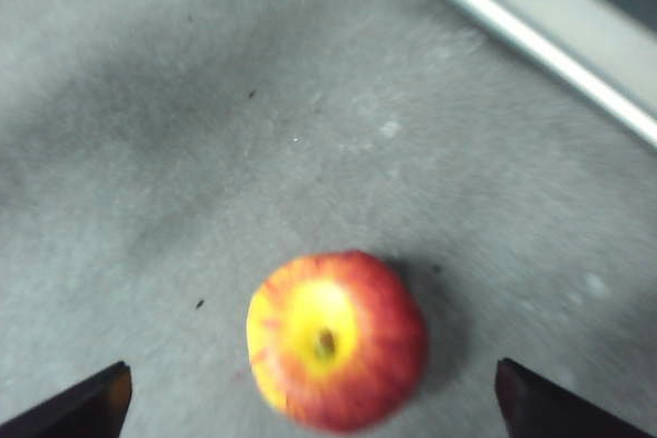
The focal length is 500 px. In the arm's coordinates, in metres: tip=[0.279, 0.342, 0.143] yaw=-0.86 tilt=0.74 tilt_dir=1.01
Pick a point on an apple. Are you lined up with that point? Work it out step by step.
Apple: pixel (337, 330)
Spot straight below the gripper: (354, 390)
Gap right in the image: about -0.004 m
Gap up in the image: about 0.021 m
Image right, in the arm's axes = (cos(yaw), sin(yaw)) = (cos(-0.86), sin(-0.86)) = (0.652, -0.758)
Image up, in the arm's axes = (-sin(yaw), cos(yaw)) = (0.758, 0.652)
Move = gap right * image right + gap up * image up = -0.004 * (0.652, -0.758) + 0.021 * (0.758, 0.652) = (0.013, 0.017) m
New position = tip + move = (0.279, 0.342) + (0.013, 0.017) = (0.292, 0.359) m
Length of the move = sqrt(0.013^2 + 0.017^2) = 0.021 m
Lined up (within 0.02 m)? 0.021 >= 0.02, so no
